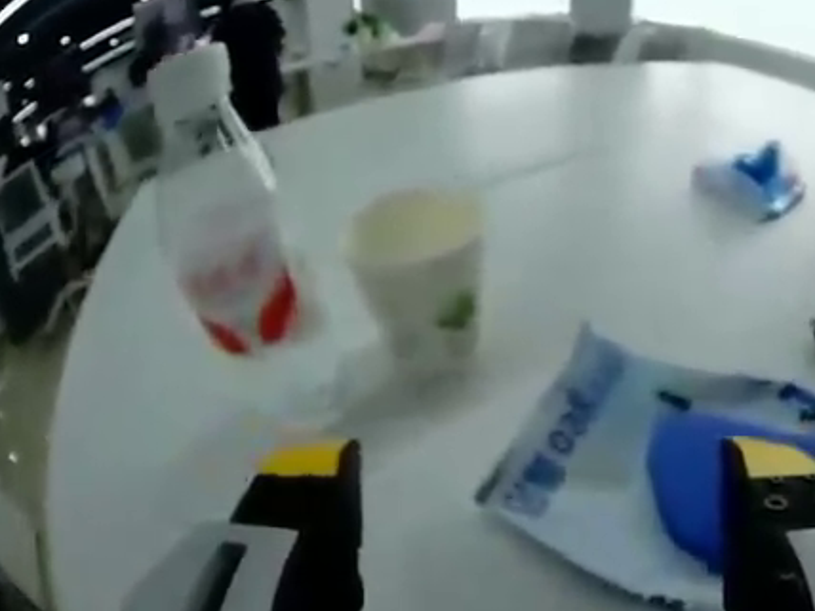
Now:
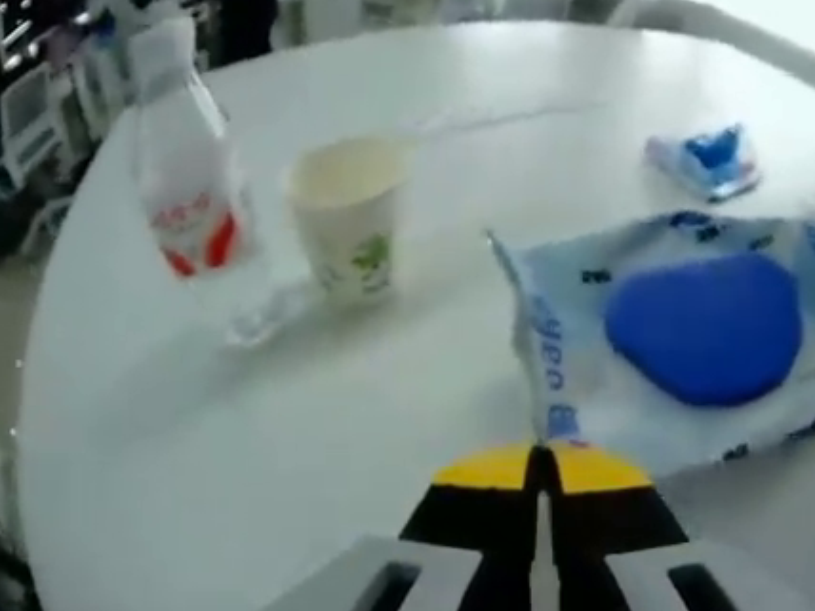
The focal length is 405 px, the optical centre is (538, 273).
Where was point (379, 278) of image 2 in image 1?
[467, 341]
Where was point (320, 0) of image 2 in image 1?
[322, 72]
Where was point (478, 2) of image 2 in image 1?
[480, 57]
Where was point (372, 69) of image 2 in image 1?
[395, 129]
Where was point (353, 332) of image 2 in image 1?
[435, 402]
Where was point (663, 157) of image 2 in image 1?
[713, 181]
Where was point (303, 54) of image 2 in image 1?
[316, 121]
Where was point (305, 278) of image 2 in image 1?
[374, 348]
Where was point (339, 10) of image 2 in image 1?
[342, 80]
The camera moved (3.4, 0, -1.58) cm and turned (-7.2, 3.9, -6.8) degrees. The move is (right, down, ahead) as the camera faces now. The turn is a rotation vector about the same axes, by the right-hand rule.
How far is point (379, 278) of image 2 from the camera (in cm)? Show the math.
Same point in image 1: (467, 341)
Lens distortion: too large to triangulate
Depth by eye ≈ 21.3 cm
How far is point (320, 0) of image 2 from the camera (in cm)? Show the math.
Same point in image 1: (322, 72)
Lens distortion: too large to triangulate
Depth by eye ≈ 200.0 cm
